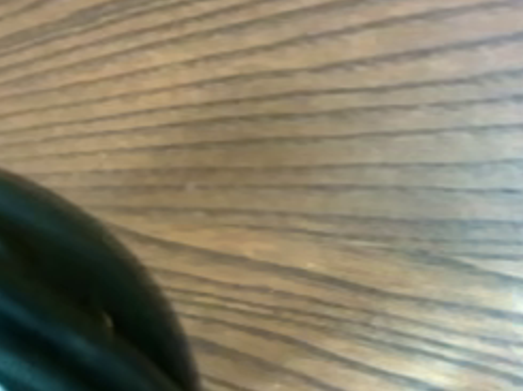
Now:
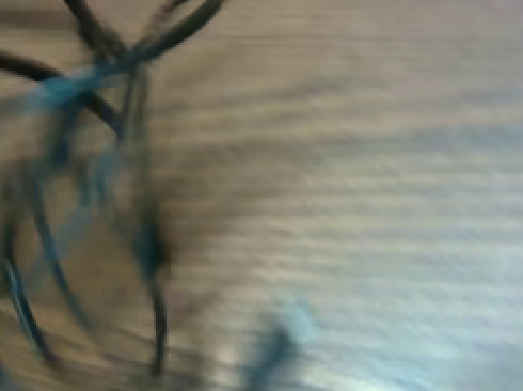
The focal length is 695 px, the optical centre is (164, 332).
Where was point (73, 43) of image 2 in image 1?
out of view
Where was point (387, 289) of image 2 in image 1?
[413, 128]
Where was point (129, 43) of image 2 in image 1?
out of view
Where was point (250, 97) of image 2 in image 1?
out of view
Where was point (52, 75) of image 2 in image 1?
out of view
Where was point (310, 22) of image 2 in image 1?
out of view
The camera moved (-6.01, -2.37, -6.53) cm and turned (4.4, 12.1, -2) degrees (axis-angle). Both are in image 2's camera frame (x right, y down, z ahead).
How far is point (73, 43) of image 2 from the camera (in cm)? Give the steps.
Same point in image 1: out of view, so can't triangulate
Estimated depth ≈ 35.4 cm
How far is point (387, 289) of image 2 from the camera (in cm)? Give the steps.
Same point in image 1: (413, 128)
Lens distortion: small
Without the rotation = (413, 128) rotated by (-4.4, -12.1, 2) degrees = (259, 199)
Parallax in x = 259 − 387 = -128 px
Pixels from centre = 259 − 164 = 95 px
Depth = (focal length × move right − pixels from centre × move ahead) ÷ parallax = (695 × (-6.01) − 95 × (-6.53)) ÷ (-128) = (-4176.95 − (-620.35)) ÷ (-128) = -3556.6 ÷ (-128) = 27.8 cm
